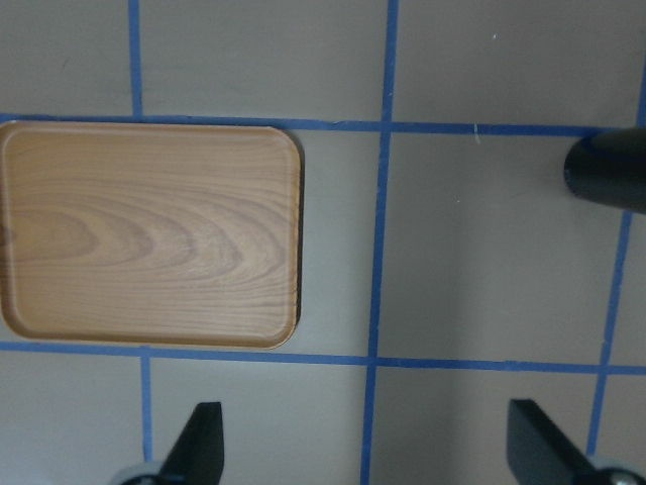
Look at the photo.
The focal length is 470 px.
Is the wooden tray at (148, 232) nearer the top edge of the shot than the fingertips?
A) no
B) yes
B
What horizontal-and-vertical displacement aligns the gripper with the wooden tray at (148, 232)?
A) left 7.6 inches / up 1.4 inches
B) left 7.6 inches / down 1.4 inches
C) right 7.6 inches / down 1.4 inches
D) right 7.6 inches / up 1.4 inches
A
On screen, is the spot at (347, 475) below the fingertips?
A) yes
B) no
A
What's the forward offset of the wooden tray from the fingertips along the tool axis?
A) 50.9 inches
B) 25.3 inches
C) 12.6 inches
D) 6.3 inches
C
